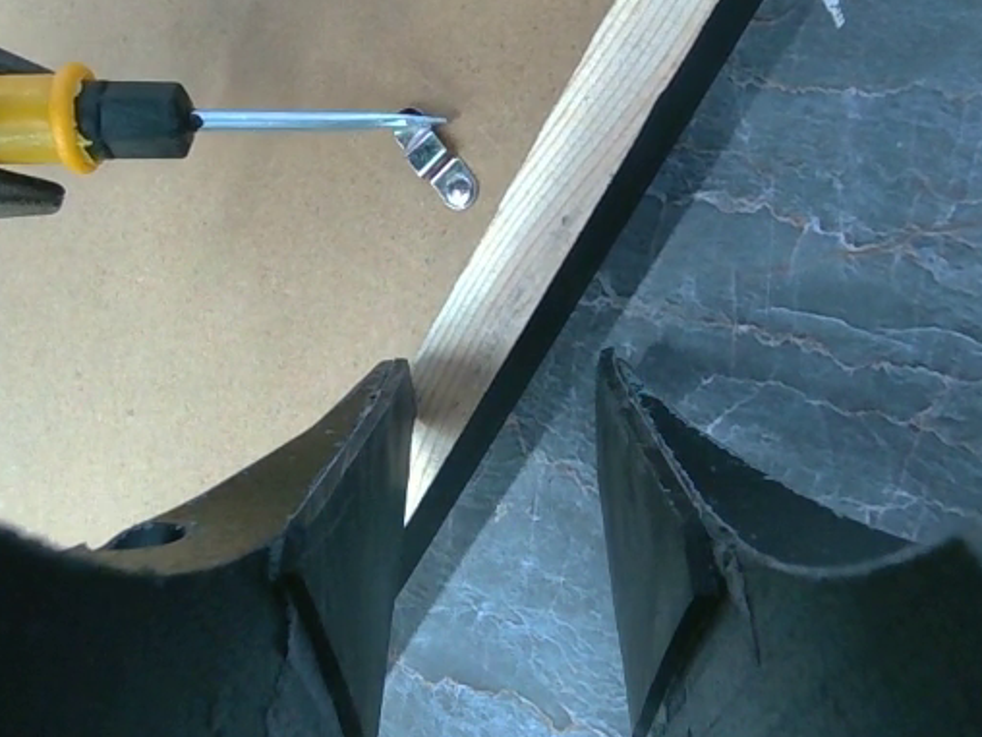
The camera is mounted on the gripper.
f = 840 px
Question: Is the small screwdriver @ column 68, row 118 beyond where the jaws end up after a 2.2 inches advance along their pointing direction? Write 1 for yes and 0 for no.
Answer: 0

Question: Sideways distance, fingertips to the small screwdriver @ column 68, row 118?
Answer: Left 73 millimeters

